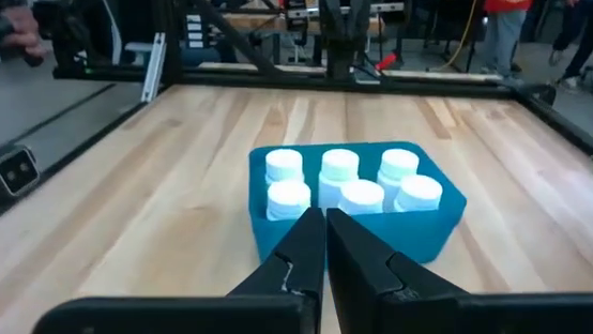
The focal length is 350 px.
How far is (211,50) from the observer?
1786mm

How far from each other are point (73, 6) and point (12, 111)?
2668mm

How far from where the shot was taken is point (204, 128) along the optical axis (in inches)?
22.43

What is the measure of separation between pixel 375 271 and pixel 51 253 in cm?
36.3

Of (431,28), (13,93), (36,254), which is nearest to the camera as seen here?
(36,254)

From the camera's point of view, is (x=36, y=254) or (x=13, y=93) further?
(x=13, y=93)

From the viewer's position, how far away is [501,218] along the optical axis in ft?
1.247

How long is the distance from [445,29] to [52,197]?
3970 millimetres

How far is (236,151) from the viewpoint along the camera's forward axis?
1.656ft

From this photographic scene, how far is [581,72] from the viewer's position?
11.138ft

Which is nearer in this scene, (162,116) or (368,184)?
(368,184)

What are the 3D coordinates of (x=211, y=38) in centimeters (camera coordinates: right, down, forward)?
(-42.9, -65.0, 175.1)

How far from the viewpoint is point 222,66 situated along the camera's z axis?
2.681 ft

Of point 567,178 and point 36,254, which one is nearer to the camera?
point 36,254

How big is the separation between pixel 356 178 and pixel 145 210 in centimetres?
23.4

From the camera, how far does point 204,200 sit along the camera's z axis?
0.403 metres

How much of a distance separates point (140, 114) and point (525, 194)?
1.996 ft

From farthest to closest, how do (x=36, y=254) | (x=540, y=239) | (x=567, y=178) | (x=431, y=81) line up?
(x=431, y=81)
(x=567, y=178)
(x=540, y=239)
(x=36, y=254)

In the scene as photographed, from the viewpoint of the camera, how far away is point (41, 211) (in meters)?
0.379

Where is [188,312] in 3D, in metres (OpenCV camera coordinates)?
(-0.011, 0.014, 0.034)

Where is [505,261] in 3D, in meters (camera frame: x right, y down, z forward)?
(0.198, 0.090, 0.326)

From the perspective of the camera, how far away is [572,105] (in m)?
3.053

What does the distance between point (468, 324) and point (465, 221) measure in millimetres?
381
